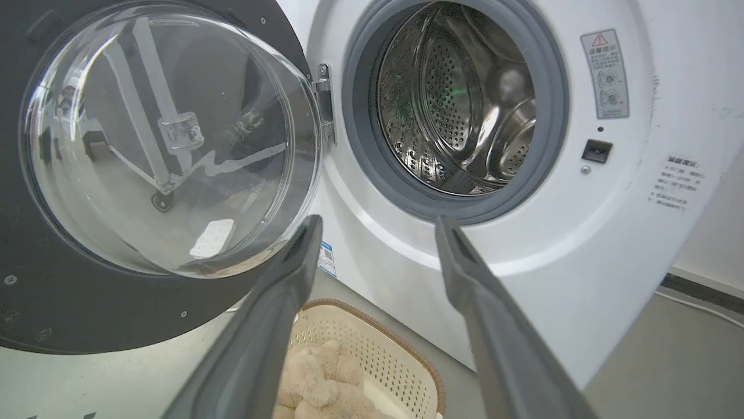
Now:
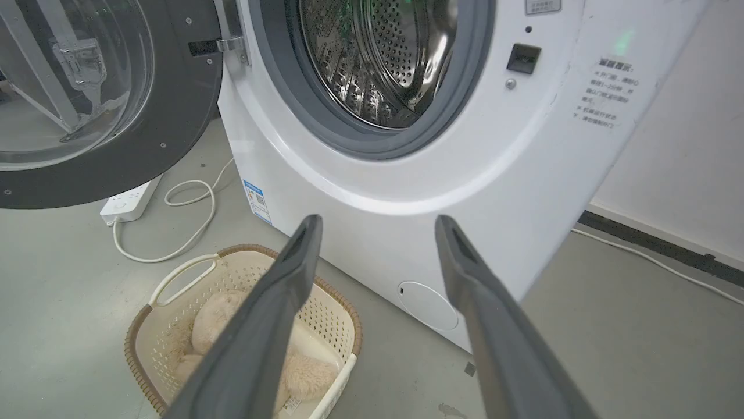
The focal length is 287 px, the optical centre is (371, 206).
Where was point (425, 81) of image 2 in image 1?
[478, 145]
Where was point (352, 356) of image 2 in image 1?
[438, 416]
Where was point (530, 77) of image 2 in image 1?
[603, 165]
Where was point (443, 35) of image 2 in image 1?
[495, 106]
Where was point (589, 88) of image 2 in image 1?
[660, 178]
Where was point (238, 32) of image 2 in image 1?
[330, 119]
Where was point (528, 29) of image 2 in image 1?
[600, 129]
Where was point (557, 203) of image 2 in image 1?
[636, 271]
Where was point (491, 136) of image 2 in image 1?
[568, 210]
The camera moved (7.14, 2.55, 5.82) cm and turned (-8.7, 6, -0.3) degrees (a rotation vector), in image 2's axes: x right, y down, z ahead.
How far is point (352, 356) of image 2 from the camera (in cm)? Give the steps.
Match in image 1: (438, 416)
Lens distortion: small
Without the rotation = (438, 416) rotated by (8.7, -6, 0.3) degrees = (402, 353)
Parallax in x = 402 - 352 = 50 px
Pixels from centre = 402 - 371 = 31 px
Depth = (focal length · move right - pixels from centre · move ahead) / parallax = (287 · 7.14 - 31 · 5.82) / 50 = (2049.18 - 180.42) / 50 = 1868.76 / 50 = 37.4 cm
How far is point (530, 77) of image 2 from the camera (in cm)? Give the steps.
Match in image 1: (603, 165)
Lens distortion: small
Without the rotation = (603, 165) rotated by (8.7, -6, 0.3) degrees = (564, 125)
Parallax in y = 125 - 77 = 48 px
Pixels from centre = 125 - 206 = -81 px
Depth = (focal length · move down - pixels from centre · move ahead) / parallax = (287 · 2.55 - (-81) · 5.82) / 48 = (731.85 - (-471.42)) / 48 = 1203.27 / 48 = 25.1 cm
